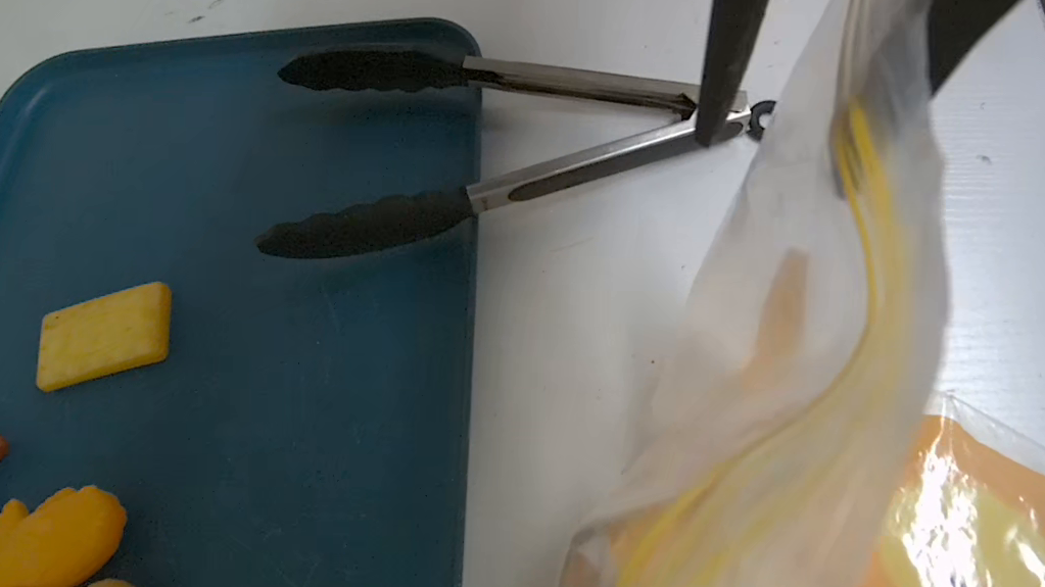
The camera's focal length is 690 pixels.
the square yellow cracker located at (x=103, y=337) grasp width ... 0.035 metres
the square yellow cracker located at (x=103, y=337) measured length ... 0.058 metres
